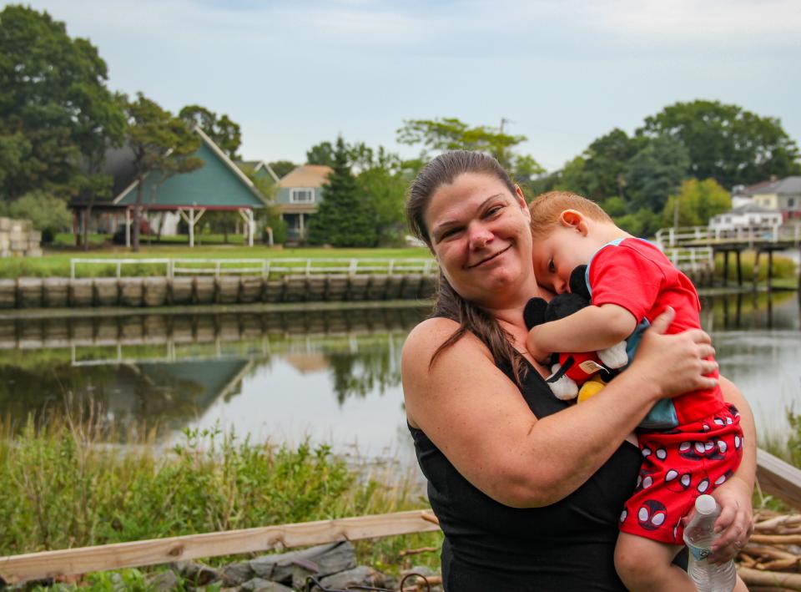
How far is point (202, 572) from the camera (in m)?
4.42
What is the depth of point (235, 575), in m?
4.39
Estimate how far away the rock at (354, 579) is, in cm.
422.7
